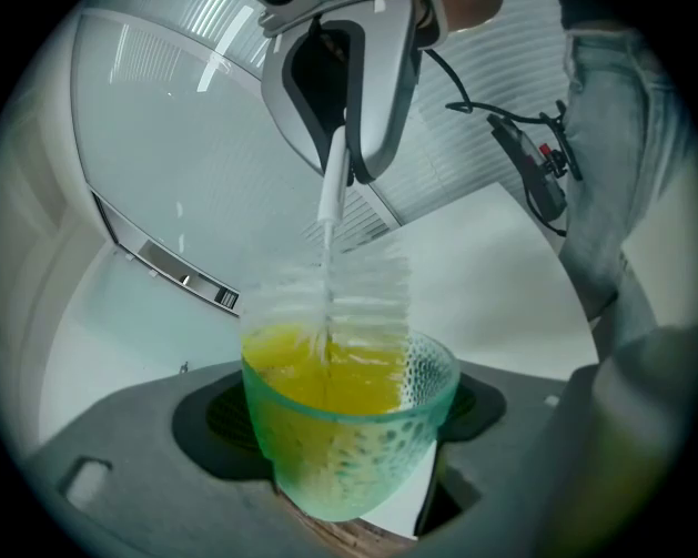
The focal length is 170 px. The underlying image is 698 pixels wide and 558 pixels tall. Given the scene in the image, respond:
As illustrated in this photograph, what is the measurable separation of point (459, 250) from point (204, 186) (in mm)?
763

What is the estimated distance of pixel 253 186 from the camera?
430mm

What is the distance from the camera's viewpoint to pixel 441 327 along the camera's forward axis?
0.808 ft

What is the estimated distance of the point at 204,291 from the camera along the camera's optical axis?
4839 millimetres

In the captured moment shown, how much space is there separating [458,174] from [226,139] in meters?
0.615

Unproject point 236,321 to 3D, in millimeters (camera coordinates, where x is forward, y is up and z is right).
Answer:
(1800, -525, -1371)

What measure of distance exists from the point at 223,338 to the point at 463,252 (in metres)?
2.260

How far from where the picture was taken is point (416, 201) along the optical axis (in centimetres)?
42.4

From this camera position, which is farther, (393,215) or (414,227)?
(393,215)

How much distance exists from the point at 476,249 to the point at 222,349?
7.518 ft

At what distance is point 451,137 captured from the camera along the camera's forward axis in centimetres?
27.3

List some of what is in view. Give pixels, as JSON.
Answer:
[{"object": "translucent green cup", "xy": [345, 424]}]

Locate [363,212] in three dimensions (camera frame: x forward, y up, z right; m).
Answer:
(0.475, 0.198, 0.043)

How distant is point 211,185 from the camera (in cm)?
42.0

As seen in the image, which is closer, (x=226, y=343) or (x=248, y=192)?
(x=248, y=192)

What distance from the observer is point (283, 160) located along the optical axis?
1.189ft

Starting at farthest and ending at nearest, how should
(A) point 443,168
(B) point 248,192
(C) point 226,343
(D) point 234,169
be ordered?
(C) point 226,343
(B) point 248,192
(D) point 234,169
(A) point 443,168

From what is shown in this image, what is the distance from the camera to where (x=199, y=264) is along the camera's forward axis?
2.768ft
